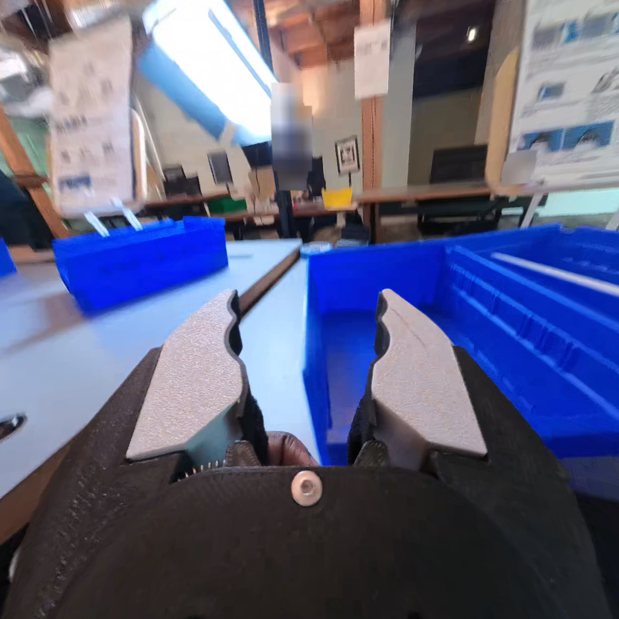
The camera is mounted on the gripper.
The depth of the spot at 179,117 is 15 ft.
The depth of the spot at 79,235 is 15 ft.
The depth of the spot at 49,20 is 11 ft.
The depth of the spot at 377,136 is 8 ft.
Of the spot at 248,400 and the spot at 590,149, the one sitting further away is the spot at 590,149.
